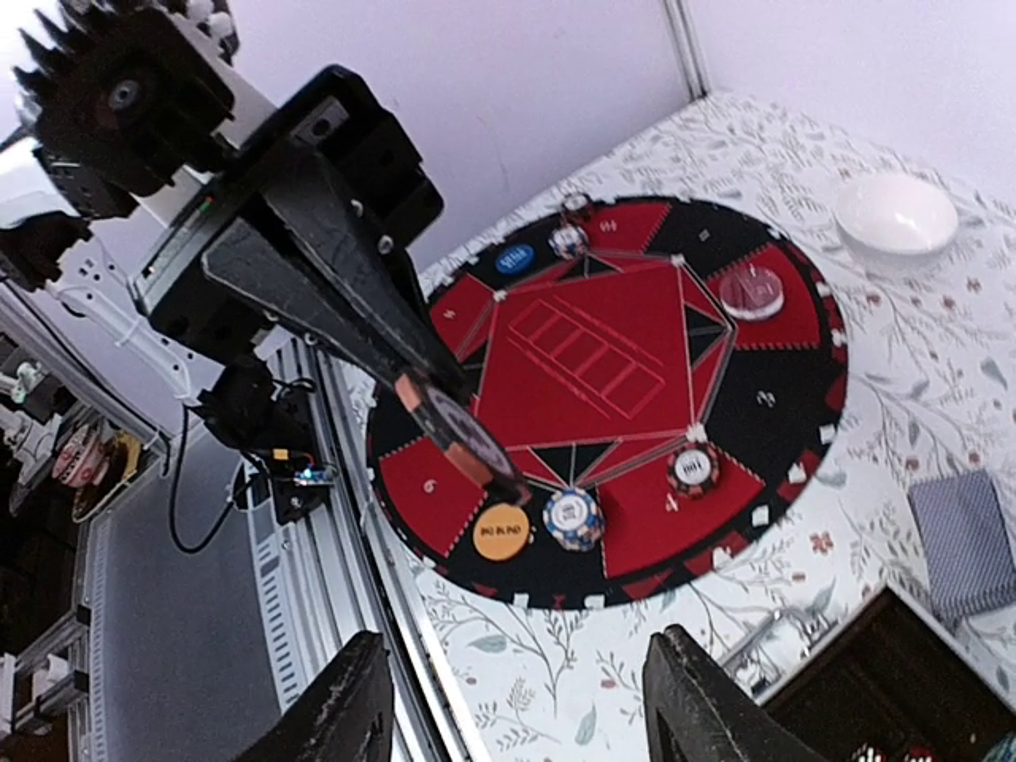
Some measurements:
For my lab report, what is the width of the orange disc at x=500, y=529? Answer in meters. 0.050 meters
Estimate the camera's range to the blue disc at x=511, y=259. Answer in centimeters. 64.4 centimeters
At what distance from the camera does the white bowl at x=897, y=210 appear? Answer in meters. 0.403 meters
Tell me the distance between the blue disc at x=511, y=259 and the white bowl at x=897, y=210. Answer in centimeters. 43.6 centimeters
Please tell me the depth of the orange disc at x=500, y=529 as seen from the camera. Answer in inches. 16.8 inches
